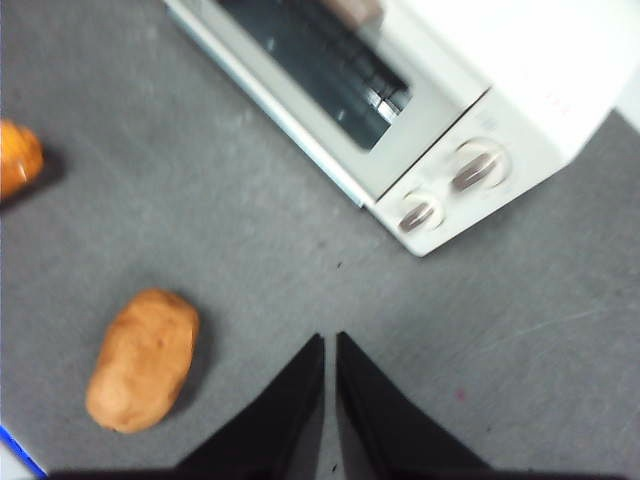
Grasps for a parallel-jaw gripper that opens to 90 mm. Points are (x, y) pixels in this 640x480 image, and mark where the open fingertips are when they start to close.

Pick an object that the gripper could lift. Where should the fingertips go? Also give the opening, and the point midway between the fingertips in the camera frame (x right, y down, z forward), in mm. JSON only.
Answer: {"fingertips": [[86, 348], [204, 369]], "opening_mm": 78, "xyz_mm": [-125, 84, 313]}

